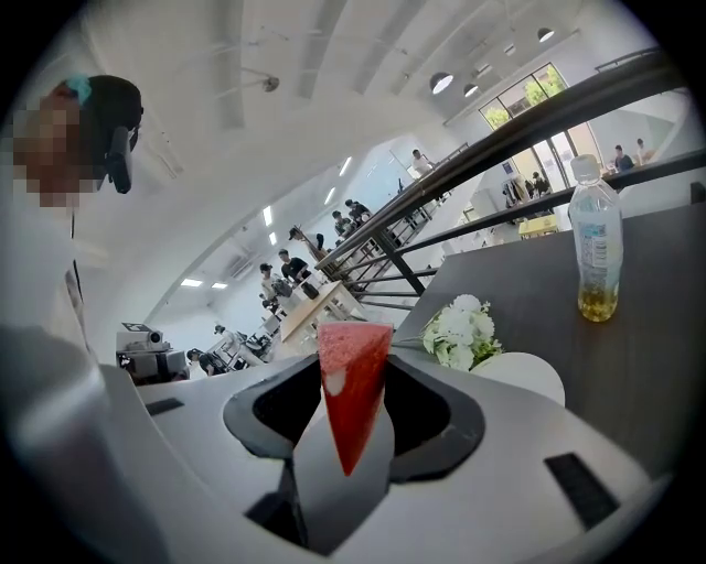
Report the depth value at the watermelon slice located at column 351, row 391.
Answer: 0.3 feet.
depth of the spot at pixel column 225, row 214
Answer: 6.0 feet.
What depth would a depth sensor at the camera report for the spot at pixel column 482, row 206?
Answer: 16.2 feet.
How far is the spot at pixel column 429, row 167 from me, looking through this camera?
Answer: 12.3 feet.
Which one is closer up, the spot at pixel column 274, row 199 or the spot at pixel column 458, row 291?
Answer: The spot at pixel column 458, row 291.
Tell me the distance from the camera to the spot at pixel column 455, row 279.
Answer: 1.4 feet.
